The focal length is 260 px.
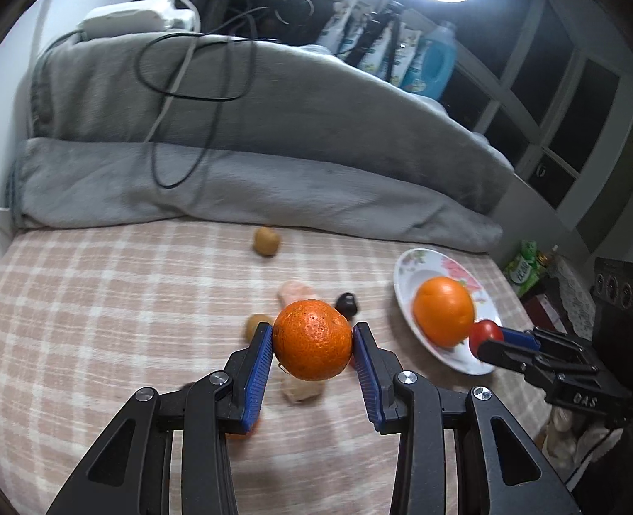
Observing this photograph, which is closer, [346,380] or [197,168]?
[346,380]

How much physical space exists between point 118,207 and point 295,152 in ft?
0.71

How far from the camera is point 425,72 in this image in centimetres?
51.5

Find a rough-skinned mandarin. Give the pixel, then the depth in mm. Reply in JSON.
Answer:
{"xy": [312, 340], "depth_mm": 108}

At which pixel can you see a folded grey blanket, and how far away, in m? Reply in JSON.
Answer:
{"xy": [244, 186], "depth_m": 0.255}

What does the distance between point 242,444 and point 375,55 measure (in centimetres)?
79.2

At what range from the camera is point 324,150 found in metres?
0.30

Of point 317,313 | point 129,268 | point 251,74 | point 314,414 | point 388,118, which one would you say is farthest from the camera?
point 388,118

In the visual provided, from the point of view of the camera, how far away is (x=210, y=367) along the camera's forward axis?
0.16m

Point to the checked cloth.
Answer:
(90, 302)

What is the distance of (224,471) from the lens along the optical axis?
0.04 m

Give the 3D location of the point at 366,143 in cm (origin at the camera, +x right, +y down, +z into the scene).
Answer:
(6.5, -14.9, 30.5)

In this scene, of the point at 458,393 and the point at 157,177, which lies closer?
the point at 458,393

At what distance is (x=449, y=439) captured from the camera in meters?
0.17

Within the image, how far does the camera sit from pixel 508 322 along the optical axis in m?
0.34

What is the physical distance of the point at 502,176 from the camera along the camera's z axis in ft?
1.29

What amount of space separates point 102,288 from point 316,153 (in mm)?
280

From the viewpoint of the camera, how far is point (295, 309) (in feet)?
0.39

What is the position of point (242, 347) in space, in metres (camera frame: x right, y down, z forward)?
(-0.057, 0.070, 0.185)

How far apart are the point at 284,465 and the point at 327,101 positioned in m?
0.34
